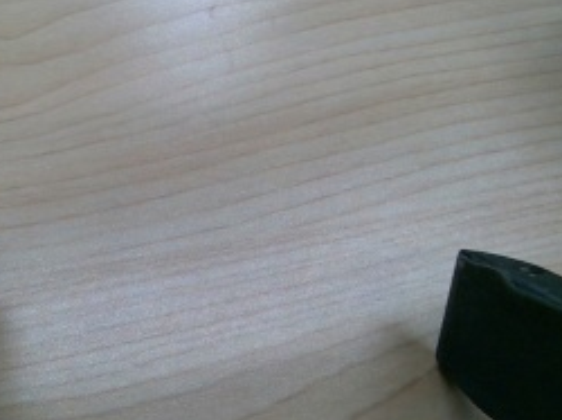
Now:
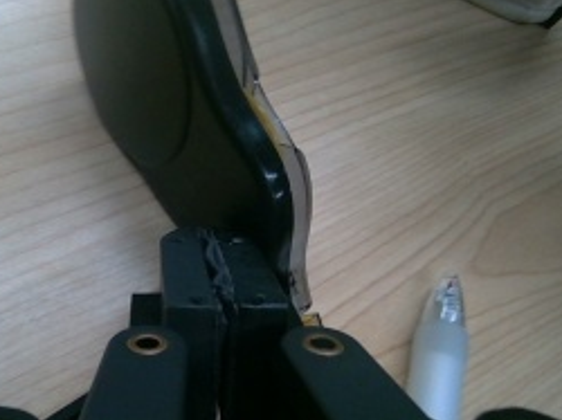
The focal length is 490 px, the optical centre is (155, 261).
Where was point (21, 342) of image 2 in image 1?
[546, 239]
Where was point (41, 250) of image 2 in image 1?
[554, 164]
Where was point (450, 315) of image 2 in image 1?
out of view
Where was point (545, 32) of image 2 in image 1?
out of view
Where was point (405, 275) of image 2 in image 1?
out of view
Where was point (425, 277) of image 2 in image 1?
out of view
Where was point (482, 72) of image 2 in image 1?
out of view
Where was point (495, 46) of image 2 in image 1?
out of view
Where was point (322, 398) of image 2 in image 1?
on the gripper
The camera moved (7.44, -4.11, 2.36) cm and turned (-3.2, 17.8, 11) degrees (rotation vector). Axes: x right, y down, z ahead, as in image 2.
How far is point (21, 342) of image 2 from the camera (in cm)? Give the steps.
Same point in image 1: (546, 239)
Lens distortion: small
Corrected for the turn = (546, 239) rotated by (3.2, -17.8, -11) degrees = (332, 168)
Disparity in x = 332 - 21 = 311 px
Pixels from centre = 332 - 155 = 177 px
Depth = (focal length * move right - pixels from centre * move ahead) / disparity = (490 * 7.44 - 177 * 2.36) / 311 = (3645.6 - 417.72) / 311 = 3227.88 / 311 = 10.4 cm
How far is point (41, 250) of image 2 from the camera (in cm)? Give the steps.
Same point in image 1: (554, 164)
Lens distortion: small
Corrected for the turn = (554, 164) rotated by (3.2, -17.8, -11) degrees = (328, 103)
Disparity in x = 328 - 41 = 287 px
Pixels from centre = 328 - 155 = 173 px
Depth = (focal length * move right - pixels from centre * move ahead) / disparity = (490 * 7.44 - 173 * 2.36) / 287 = (3645.6 - 408.28) / 287 = 3237.32 / 287 = 11.3 cm
